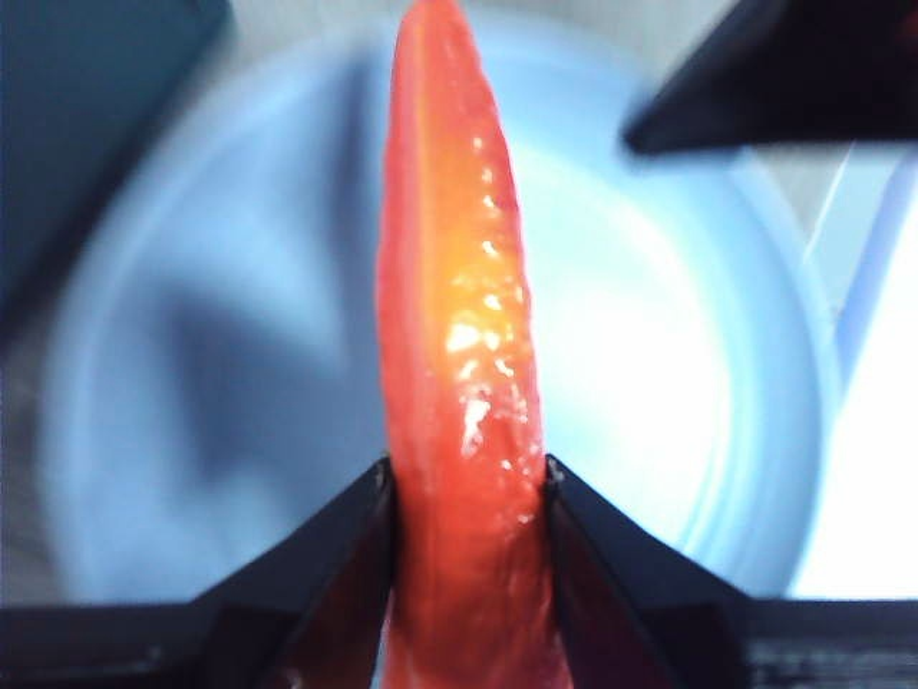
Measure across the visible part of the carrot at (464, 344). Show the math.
Physical size ≈ 3.0 cm
Opposite edges: (381, 346), (531, 343)
Apparent size = sqrt((531 - 381)^2 + (346 - 343)^2) = 150 px
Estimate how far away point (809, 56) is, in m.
0.124
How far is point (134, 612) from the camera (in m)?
0.057
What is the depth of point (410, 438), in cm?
11.7
